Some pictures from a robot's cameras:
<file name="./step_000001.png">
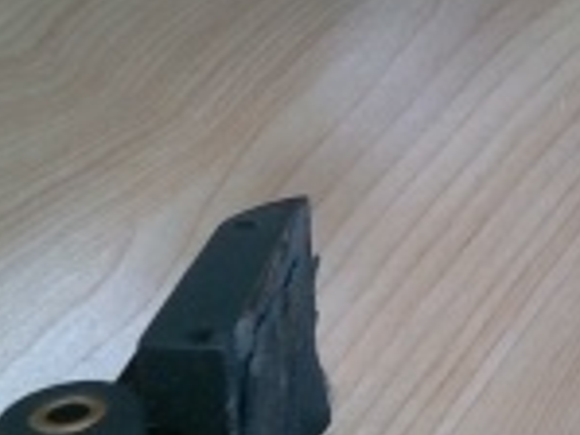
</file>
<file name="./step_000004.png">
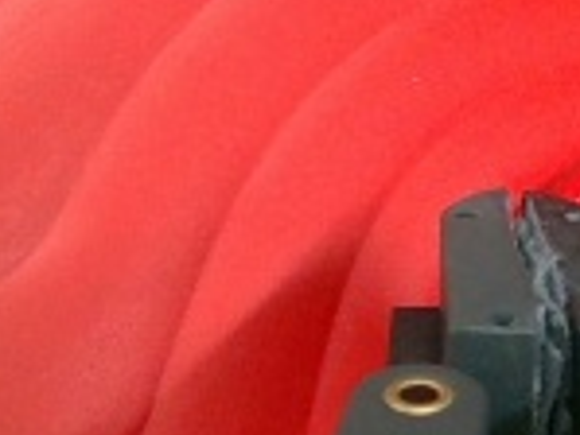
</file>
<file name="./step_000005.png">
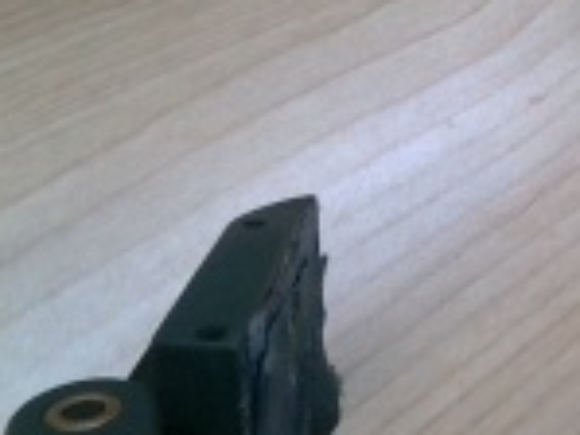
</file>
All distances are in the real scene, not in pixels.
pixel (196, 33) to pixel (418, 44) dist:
4.2 centimetres
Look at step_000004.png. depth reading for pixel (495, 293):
8.3 centimetres
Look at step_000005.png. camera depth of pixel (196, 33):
15.8 centimetres
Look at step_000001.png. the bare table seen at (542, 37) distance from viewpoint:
24.1 centimetres
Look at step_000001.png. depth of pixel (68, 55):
20.5 centimetres
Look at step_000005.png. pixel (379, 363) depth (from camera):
13.8 centimetres
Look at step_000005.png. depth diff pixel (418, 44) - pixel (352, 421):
3.0 centimetres
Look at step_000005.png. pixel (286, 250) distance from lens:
9.3 centimetres
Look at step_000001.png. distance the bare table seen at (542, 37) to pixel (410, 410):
12.2 centimetres
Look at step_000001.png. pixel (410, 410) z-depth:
18.0 centimetres
